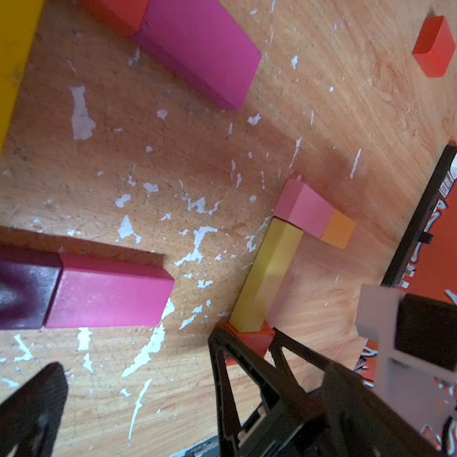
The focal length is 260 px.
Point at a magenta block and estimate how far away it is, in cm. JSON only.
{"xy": [107, 292], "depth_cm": 12.4}
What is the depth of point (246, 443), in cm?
15.4
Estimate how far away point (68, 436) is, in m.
0.158
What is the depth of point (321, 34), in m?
0.170
